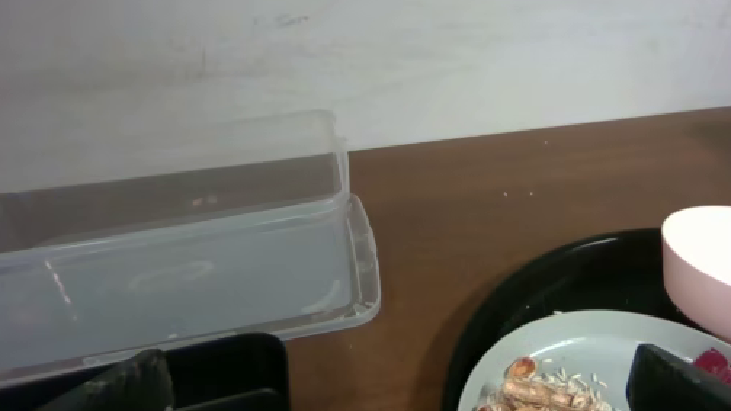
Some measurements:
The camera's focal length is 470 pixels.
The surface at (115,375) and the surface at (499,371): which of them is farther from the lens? surface at (499,371)
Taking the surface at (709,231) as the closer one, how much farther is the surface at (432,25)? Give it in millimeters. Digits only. 228
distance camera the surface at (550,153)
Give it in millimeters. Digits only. 559
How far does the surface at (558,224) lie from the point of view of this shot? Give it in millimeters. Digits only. 429
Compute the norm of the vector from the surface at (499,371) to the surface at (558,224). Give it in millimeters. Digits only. 199
